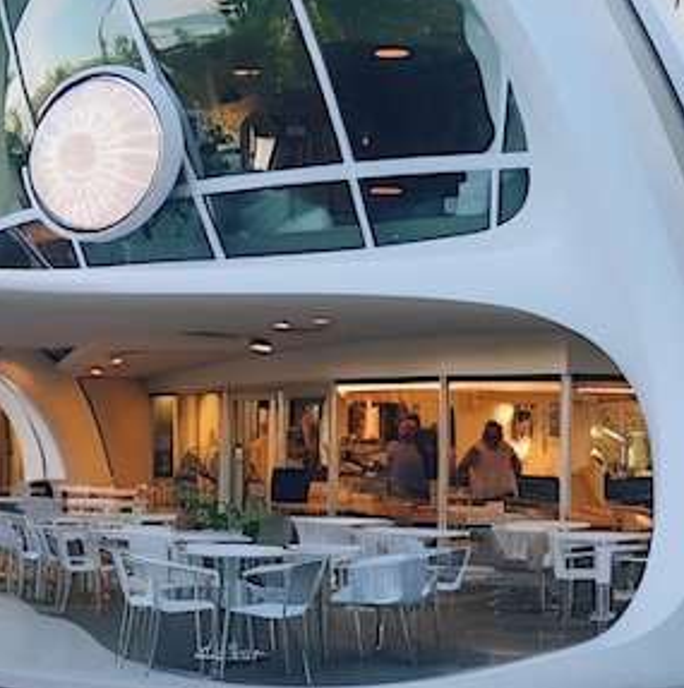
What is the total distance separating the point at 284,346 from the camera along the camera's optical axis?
2264 cm

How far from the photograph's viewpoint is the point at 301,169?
18557 millimetres

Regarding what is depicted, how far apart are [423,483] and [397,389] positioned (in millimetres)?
1286

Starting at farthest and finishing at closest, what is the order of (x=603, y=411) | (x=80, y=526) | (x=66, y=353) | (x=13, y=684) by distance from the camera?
(x=66, y=353)
(x=603, y=411)
(x=80, y=526)
(x=13, y=684)

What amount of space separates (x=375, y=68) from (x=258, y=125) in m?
1.81

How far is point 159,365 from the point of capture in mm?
25278

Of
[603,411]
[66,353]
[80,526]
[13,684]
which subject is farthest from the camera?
[66,353]

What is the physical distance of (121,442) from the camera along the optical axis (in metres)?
26.8

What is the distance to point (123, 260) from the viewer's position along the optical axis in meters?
20.4

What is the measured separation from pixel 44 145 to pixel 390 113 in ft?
19.0

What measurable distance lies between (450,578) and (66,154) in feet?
29.6

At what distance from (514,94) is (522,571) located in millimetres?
5381

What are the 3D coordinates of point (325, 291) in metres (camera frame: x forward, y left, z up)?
(16.71, 0.18, 0.55)

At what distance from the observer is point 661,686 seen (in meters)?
11.7

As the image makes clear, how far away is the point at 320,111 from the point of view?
18.3 meters

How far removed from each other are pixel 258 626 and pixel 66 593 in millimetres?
2120

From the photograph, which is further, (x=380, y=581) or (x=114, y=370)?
(x=114, y=370)

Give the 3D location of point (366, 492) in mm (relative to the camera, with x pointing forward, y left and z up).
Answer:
(21675, -305, -1966)

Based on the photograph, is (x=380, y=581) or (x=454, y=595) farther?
(x=454, y=595)

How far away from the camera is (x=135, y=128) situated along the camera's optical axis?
19.8 metres

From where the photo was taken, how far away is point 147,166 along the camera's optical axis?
19.7 metres

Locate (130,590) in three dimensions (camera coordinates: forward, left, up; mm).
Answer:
(13036, 1704, -1988)
